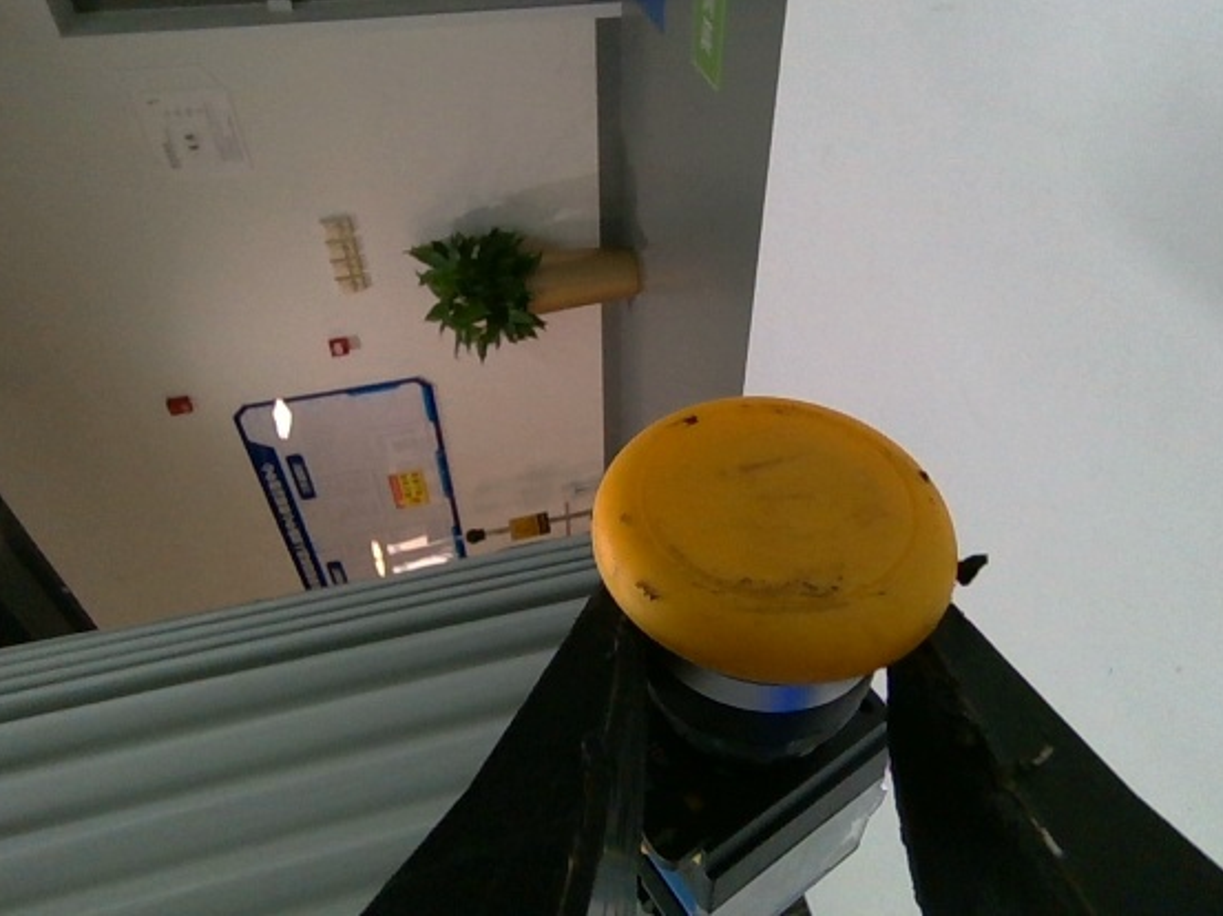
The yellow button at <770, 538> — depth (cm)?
8.0 centimetres or so.
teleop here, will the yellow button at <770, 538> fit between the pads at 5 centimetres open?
Yes
